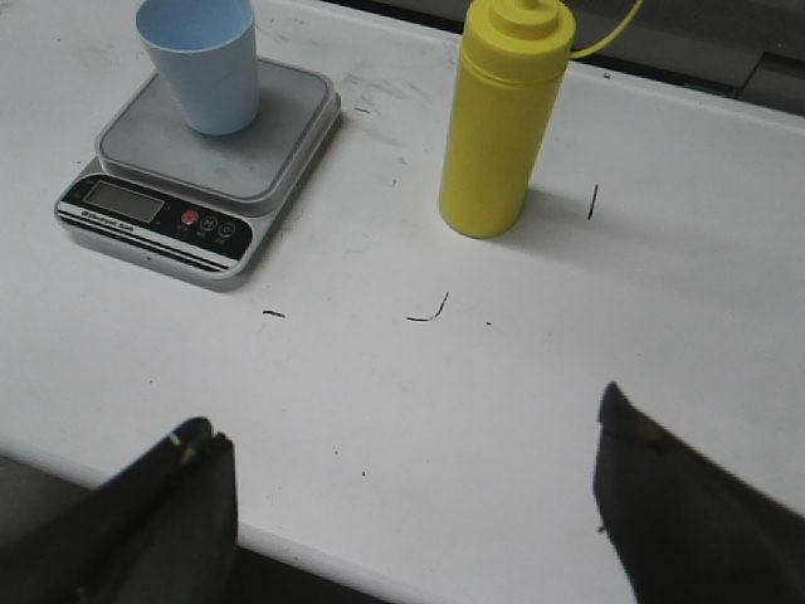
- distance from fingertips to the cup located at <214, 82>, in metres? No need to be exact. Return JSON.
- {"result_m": 0.36}
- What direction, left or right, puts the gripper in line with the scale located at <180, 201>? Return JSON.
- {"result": "left"}
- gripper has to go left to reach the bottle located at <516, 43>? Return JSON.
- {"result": false}
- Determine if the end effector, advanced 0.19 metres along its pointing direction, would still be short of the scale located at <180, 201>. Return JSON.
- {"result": true}
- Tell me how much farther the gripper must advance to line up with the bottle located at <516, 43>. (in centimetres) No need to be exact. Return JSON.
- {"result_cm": 26}
